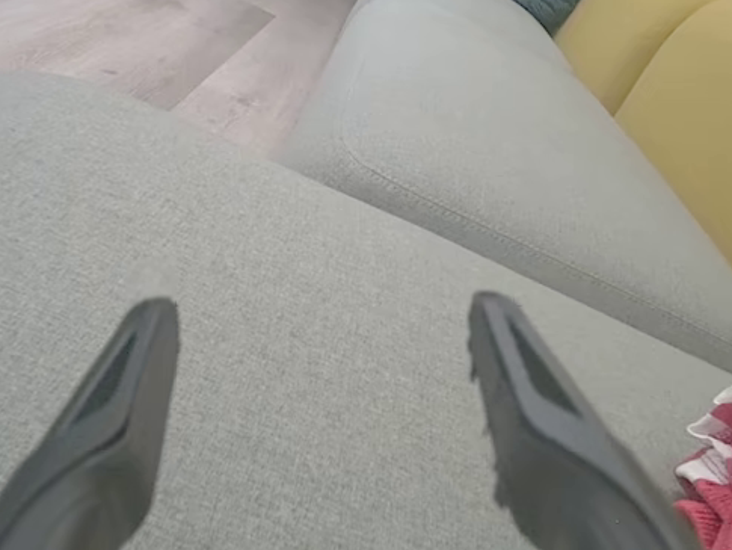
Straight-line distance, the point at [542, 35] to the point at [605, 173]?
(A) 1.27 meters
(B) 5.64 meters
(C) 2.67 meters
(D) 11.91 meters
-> A
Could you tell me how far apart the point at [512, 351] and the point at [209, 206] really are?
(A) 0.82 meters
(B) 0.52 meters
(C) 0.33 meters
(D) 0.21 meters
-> C
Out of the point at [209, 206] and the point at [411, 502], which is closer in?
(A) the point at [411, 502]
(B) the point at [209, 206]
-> A
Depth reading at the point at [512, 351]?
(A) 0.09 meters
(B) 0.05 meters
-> A
